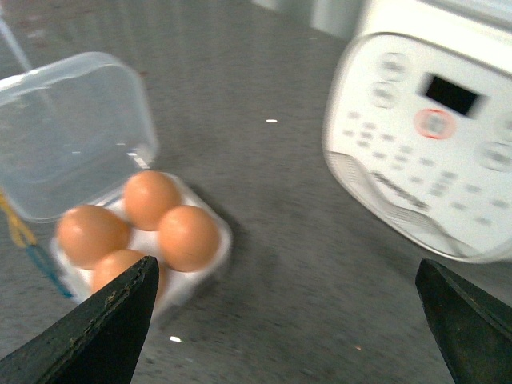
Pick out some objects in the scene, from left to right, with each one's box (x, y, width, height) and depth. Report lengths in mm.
1. brown egg: [57, 205, 73, 65]; 204 mm
2. brown egg: [91, 250, 76, 49]; 189 mm
3. brown egg: [124, 170, 58, 60]; 228 mm
4. brown egg: [158, 206, 62, 66]; 206 mm
5. white rice cooker: [323, 0, 189, 263]; 193 mm

